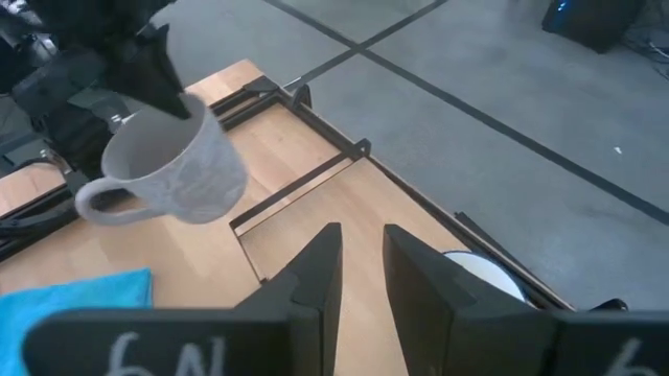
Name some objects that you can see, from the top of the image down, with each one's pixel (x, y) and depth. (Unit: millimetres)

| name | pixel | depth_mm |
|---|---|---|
| black metal frame | [255, 97] | 752 |
| blue cloth | [19, 310] | 490 |

